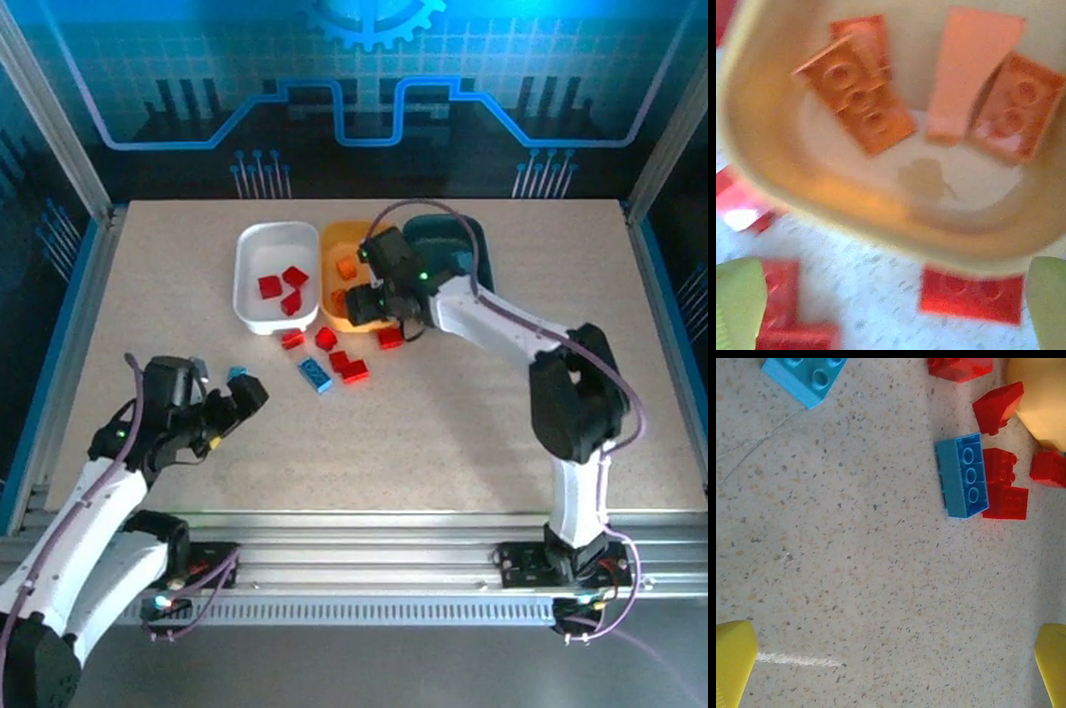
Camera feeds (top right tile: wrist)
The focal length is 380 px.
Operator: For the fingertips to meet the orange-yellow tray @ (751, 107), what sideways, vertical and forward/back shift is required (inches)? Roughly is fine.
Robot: left by 3 in; up by 0 in; forward by 4 in
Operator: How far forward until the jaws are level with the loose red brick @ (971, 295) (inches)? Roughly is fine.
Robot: approx. 2 in
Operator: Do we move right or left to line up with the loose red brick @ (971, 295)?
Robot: right
